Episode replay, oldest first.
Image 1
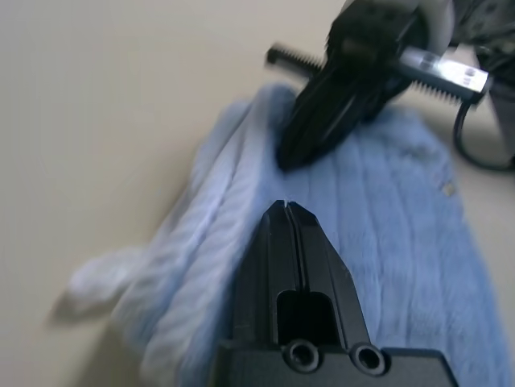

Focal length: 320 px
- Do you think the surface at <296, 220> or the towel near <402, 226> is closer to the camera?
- The surface at <296, 220> is nearer the lens.
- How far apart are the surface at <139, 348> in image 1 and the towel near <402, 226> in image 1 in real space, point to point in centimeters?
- It comes to 12.6 cm.
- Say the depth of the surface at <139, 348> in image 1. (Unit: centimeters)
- Somewhere near 11.2 cm.
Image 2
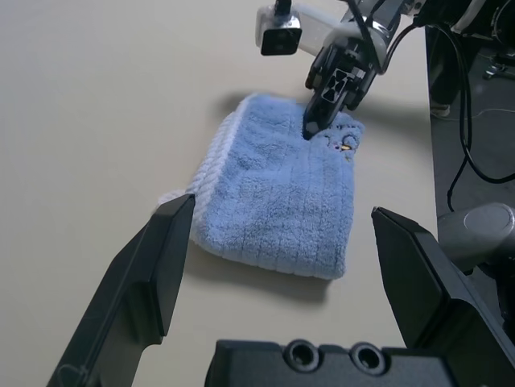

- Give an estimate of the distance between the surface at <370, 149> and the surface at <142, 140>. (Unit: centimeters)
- About 24.1 cm.
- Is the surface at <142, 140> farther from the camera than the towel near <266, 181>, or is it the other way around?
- Looks like the surface at <142, 140>.
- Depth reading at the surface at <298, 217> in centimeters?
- 23.3 cm.
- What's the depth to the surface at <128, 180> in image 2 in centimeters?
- Around 28.8 cm.
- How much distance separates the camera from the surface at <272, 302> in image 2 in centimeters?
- The camera is 23.0 cm from the surface at <272, 302> in image 2.
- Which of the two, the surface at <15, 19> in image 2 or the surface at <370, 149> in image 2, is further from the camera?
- The surface at <15, 19> in image 2 is farther.
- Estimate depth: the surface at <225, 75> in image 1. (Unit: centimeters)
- Depth: 25.1 cm.
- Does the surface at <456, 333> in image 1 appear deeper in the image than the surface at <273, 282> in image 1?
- yes
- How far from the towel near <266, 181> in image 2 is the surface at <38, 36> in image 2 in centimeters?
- It's about 38.7 cm.
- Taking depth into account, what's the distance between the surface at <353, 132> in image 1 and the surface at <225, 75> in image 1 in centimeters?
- I get 11.5 cm.
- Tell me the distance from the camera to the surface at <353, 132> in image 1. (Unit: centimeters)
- Estimated at 19.5 cm.
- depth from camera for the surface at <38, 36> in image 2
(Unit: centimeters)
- Depth: 41.3 cm.
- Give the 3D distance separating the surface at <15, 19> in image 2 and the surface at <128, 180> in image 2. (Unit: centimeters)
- ~34.6 cm
